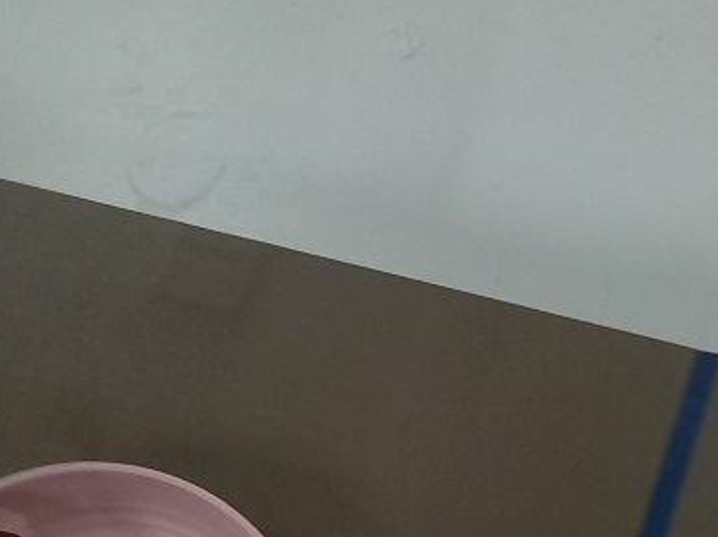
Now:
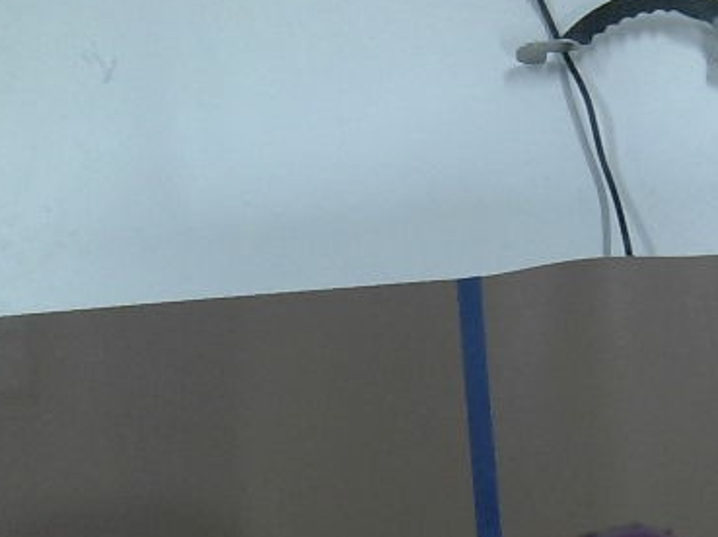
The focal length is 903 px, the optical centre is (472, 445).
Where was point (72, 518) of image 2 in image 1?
[220, 444]
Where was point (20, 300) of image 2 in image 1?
[243, 232]
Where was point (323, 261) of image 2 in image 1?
[543, 292]
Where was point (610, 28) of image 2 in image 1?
out of view
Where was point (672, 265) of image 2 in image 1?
out of view
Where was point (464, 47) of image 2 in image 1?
out of view
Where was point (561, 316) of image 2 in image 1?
out of view
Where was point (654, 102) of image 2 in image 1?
out of view
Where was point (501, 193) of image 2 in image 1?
out of view
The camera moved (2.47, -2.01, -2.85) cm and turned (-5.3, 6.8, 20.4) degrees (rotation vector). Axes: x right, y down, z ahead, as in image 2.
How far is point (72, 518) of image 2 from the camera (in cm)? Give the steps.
Same point in image 1: (220, 444)
Lens distortion: small
With the camera's turn undone = (220, 444) rotated by (5.3, -6.8, -20.4) degrees = (104, 471)
Shift in y = 471 − 518 = -47 px
Pixels from centre = 471 − 445 = 26 px
Depth = (focal length × move down − pixels from centre × move ahead) ÷ shift = (903 × (-2.01) − 26 × (-2.85)) ÷ (-47) = (-1815.03 − (-74.1)) ÷ (-47) = -1740.93 ÷ (-47) = 37.0 cm
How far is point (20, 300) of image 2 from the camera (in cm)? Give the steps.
Same point in image 1: (243, 232)
Lens distortion: small
With the camera's turn undone = (243, 232) rotated by (5.3, -6.8, -20.4) degrees = (40, 252)
Shift in y = 252 − 300 = -48 px
Pixels from centre = 252 − 445 = -193 px
Depth = (focal length × move down − pixels from centre × move ahead) ÷ shift = (903 × (-2.01) − (-193) × (-2.85)) ÷ (-48) = (-1815.03 − 550.05) ÷ (-48) = -2365.08 ÷ (-48) = 49.3 cm
